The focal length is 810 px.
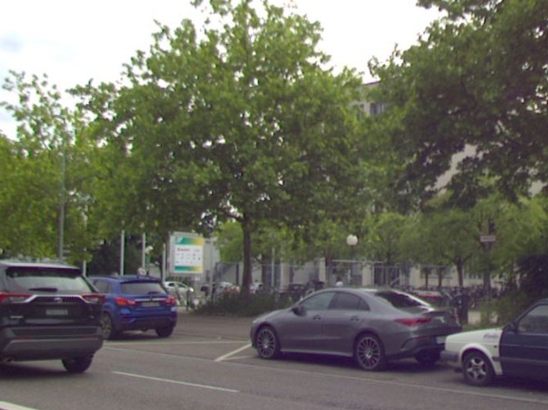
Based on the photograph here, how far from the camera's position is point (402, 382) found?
43.8 ft

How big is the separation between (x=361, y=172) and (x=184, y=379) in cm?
1675

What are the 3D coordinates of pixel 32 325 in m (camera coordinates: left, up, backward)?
(3.08, -1.53, -10.84)

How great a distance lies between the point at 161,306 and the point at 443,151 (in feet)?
26.7

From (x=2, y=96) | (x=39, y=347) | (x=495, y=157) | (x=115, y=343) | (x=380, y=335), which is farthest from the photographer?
(x=2, y=96)

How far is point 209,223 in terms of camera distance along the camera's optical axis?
3293 cm

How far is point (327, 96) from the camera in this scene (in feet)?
91.7

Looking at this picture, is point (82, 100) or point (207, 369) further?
point (82, 100)

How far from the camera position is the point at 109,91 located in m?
32.3

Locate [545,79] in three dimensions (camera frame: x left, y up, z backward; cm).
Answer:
(-691, 311, -2030)

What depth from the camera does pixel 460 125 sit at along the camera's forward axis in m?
18.1

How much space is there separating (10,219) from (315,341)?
94.5 feet

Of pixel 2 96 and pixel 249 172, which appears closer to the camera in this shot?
pixel 249 172

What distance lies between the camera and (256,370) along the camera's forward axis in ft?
50.9

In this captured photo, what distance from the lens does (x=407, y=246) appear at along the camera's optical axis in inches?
1828

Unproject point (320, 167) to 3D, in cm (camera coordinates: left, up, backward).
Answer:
(-171, 127, -2894)

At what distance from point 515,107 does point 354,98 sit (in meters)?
12.6

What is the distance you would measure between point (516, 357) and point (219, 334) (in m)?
14.6

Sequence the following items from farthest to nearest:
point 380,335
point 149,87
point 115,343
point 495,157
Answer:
point 149,87 → point 495,157 → point 380,335 → point 115,343

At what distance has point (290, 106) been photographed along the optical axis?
28.8 m

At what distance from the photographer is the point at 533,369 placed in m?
11.2

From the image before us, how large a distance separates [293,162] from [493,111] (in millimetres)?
9193

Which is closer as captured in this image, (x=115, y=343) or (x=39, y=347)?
(x=39, y=347)
